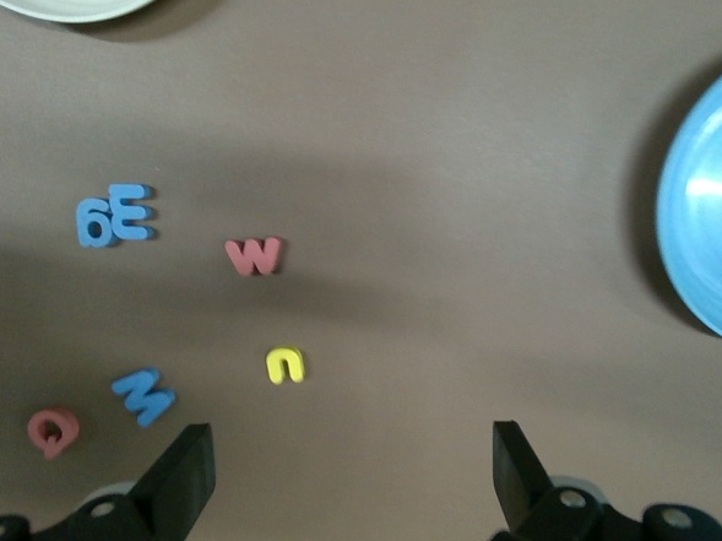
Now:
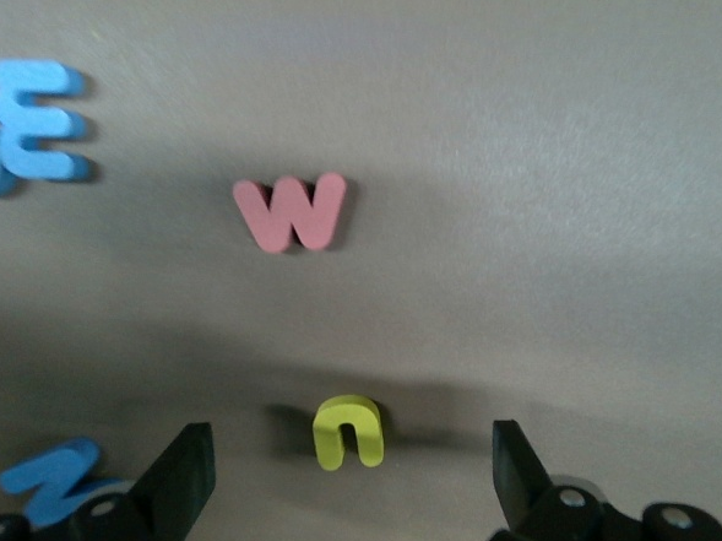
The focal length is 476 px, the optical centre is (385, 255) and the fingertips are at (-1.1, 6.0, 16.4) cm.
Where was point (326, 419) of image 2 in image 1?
[273, 357]
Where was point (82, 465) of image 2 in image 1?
[152, 380]
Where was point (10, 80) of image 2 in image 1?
[117, 193]
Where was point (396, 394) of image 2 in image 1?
[311, 342]
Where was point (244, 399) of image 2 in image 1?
[232, 347]
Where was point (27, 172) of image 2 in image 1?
[124, 236]
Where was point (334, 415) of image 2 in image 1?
[277, 355]
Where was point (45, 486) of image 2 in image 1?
[134, 390]
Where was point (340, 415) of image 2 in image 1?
[280, 355]
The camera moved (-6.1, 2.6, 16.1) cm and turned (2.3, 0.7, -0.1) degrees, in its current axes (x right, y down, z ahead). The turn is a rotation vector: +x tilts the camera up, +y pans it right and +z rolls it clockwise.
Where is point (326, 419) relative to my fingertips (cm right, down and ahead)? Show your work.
In image 1: (273, 357)
Lens distortion: small
Corrected for the turn = (273, 357) rotated by (-2.3, -0.7, 0.1) degrees = (266, 377)
Disparity in x = 266 - 326 = -60 px
Pixels from centre = 266 - 385 = -119 px
Depth = (focal length * move right - pixels from centre * move ahead) / disparity = (476 * (-6.1) - (-119) * 16.1) / (-60) = (-2903.6 - (-1915.9)) / (-60) = -987.7 / (-60) = 16.5 cm
Right of the camera = (x - centre x) * depth / focal length = (326 - 385) * 16.5 / 476 = -2.0 cm
Down from the camera = (y - centre y) * depth / focal length = (419 - 255) * 16.5 / 476 = 5.7 cm
From the fingertips = (right, down, depth) - fingertips = (-2.0, 5.7, 16.5) - (-1.1, 6.0, 16.4) = (-0.9, -0.3, 0.1) cm
If I closed now, would that point be between the fingertips? yes
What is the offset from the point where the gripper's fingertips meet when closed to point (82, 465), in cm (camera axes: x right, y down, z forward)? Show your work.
In image 1: (152, 380)
Lens distortion: small
Corrected for the turn = (152, 380) rotated by (-2.3, -0.7, 0.1) degrees = (142, 401)
Disparity in y = 401 - 465 = -64 px
Pixels from centre = 401 - 255 = 146 px
Depth = (focal length * move down - pixels from centre * move ahead) / disparity = (476 * 2.6 - 146 * 16.1) / (-64) = (1237.6 - 2350.6) / (-64) = -1113 / (-64) = 17.4 cm
Right of the camera = (x - centre x) * depth / focal length = (82 - 385) * 17.4 / 476 = -11.1 cm
Down from the camera = (y - centre y) * depth / focal length = (465 - 255) * 17.4 / 476 = 7.7 cm
From the fingertips = (right, down, depth) - fingertips = (-11.1, 7.7, 17.4) - (-1.1, 6.0, 16.4) = (-10.0, 1.7, 1.0) cm
If I closed now, would that point be between the fingertips? no
